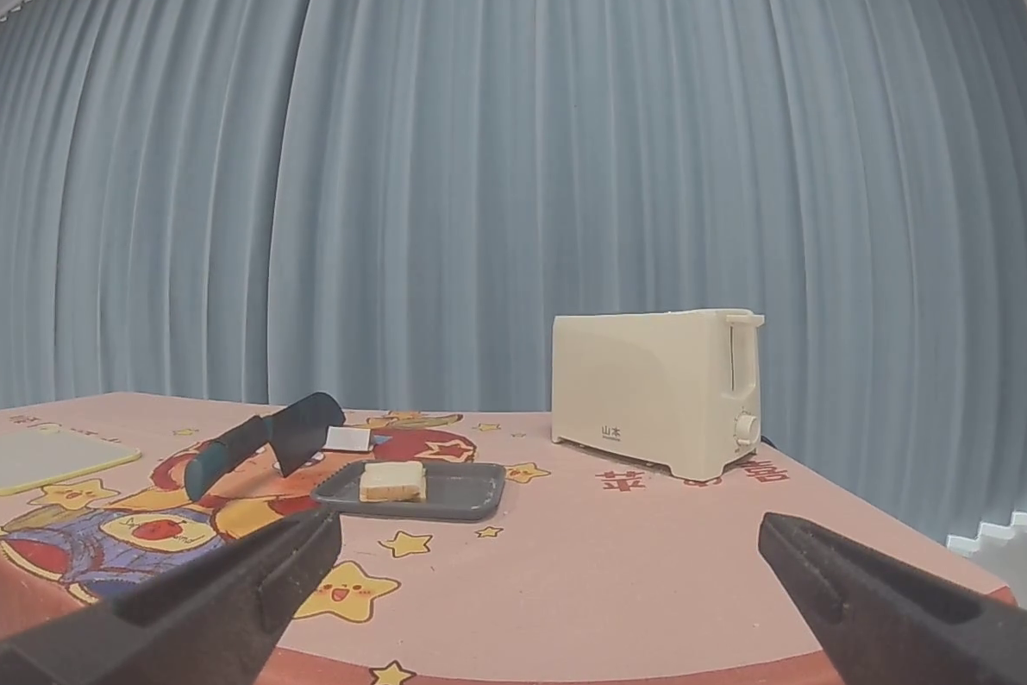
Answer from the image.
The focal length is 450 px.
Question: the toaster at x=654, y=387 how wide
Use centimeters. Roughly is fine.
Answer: I'd estimate 15 cm.

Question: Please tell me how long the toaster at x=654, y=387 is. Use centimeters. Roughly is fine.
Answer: Somewhere around 23 cm.

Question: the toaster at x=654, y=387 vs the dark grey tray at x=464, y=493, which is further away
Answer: The toaster is more distant.

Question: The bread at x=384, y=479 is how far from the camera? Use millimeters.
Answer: Estimated at 338 mm.

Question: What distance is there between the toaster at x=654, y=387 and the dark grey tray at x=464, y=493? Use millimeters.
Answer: Just about 201 mm.

